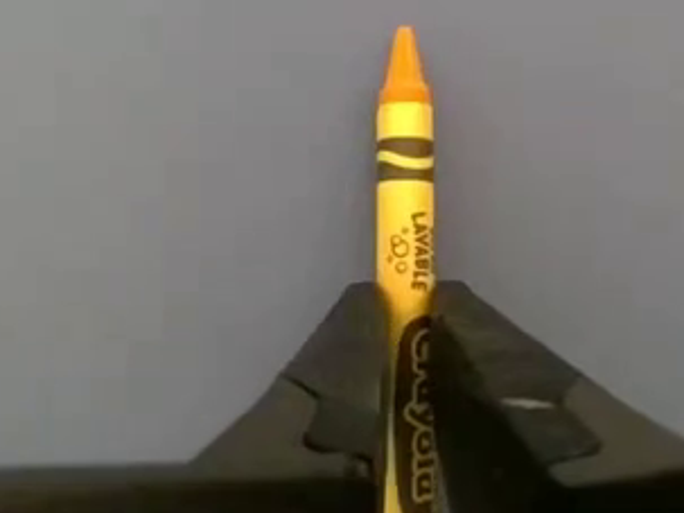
How far away does the yellow crayon at 405,184 sit from the point where this was shot? Tell me briefly. Looking through the camera, the yellow crayon at 405,184 is about 10.3 centimeters away.
Depth estimate for the point at 682,66, please. Tell me briefly. Along the camera's viewing axis, the point at 682,66 is 11.5 centimeters out.
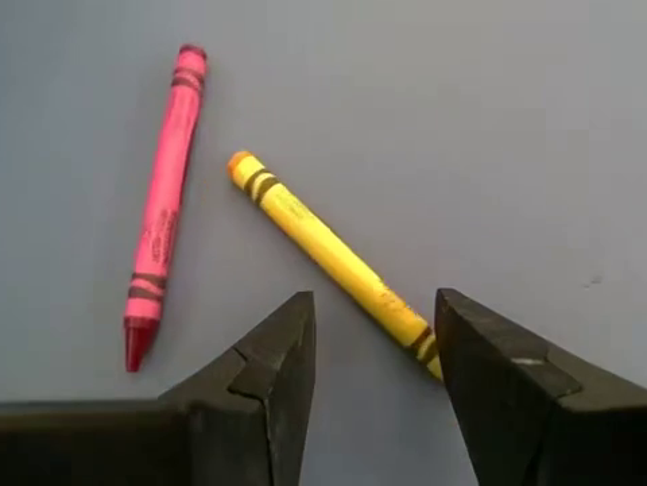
How far away does the yellow crayon at 330,257 sit from the point where this was shot? Tell me briefly. Looking through the camera, the yellow crayon at 330,257 is about 11.5 centimeters away.
Depth estimate for the point at 80,70, please. Tell me briefly. Along the camera's viewing axis, the point at 80,70 is 13.2 centimeters out.
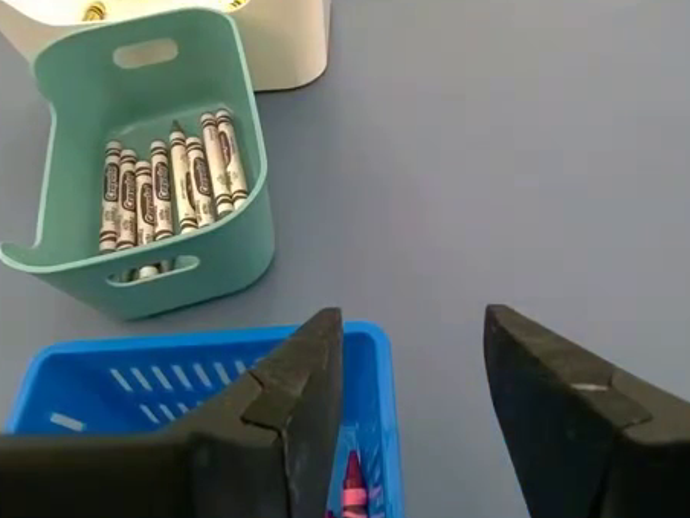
How far away does the blue tray at 110,391 sit from the point where this was shot? Tell me briefly. Looking through the camera, the blue tray at 110,391 is about 17.3 centimeters away.
Depth estimate for the point at 684,259, please. Tell me briefly. Along the camera's viewing axis, the point at 684,259 is 21.6 centimeters out.
